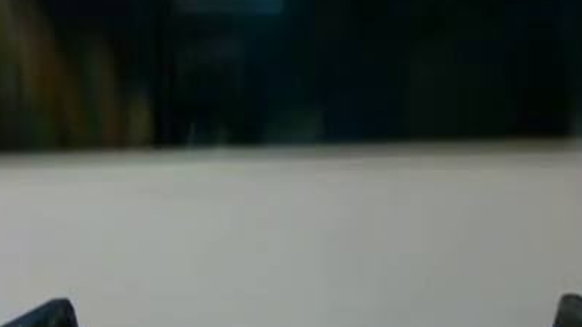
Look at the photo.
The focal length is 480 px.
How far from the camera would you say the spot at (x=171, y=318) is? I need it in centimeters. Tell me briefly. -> The camera is separated from the spot at (x=171, y=318) by 62.0 centimeters.
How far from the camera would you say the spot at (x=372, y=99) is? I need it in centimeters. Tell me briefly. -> The camera is separated from the spot at (x=372, y=99) by 68.1 centimeters.
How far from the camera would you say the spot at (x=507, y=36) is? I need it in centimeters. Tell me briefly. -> The camera is separated from the spot at (x=507, y=36) by 69.6 centimeters.
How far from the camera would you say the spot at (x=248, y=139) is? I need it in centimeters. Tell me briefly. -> The camera is separated from the spot at (x=248, y=139) by 66.8 centimeters.
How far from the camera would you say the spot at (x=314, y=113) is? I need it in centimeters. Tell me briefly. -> The camera is separated from the spot at (x=314, y=113) by 67.5 centimeters.
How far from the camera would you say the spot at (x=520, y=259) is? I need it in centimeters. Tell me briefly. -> The camera is separated from the spot at (x=520, y=259) by 65.6 centimeters.
